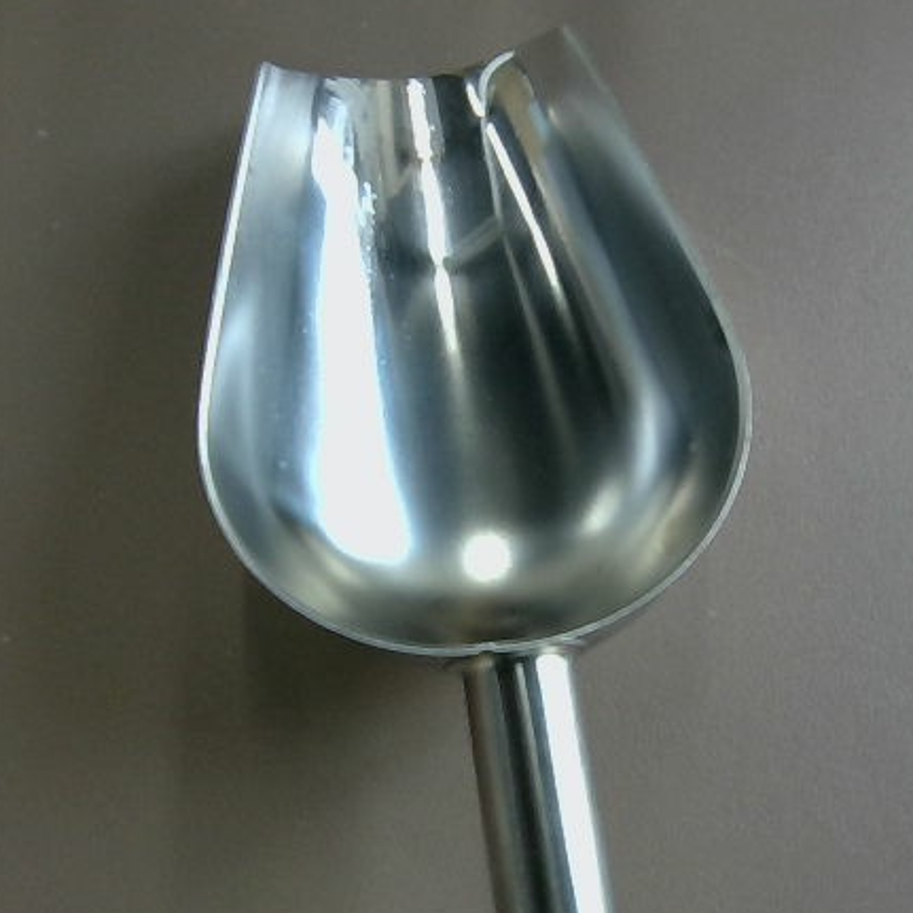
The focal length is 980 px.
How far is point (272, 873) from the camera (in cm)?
19.4
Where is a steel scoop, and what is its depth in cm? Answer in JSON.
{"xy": [475, 399], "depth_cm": 19.3}
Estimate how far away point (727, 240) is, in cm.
22.6
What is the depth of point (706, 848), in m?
0.20
